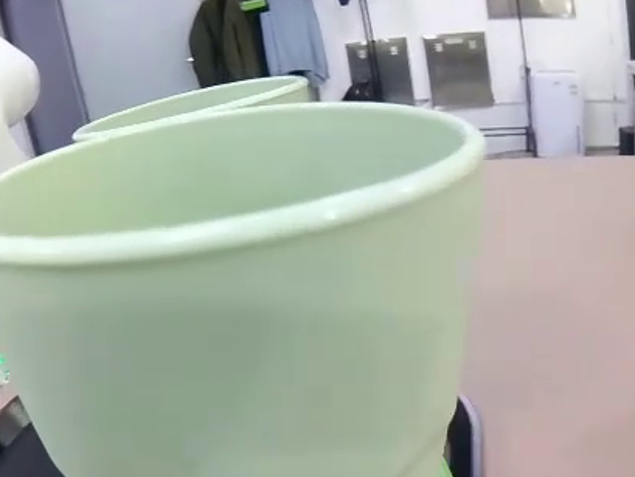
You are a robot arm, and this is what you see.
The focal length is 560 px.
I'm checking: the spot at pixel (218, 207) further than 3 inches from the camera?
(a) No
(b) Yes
(b)
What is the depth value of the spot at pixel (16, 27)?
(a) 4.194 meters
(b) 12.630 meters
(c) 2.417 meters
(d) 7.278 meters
(a)
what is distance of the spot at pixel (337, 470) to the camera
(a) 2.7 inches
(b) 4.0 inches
(a)
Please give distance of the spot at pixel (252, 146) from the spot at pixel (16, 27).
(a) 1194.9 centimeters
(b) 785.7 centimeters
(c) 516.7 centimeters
(c)
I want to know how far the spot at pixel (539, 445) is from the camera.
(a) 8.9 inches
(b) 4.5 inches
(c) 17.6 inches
(a)
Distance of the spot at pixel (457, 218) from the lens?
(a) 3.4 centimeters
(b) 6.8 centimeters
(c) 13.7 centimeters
(b)
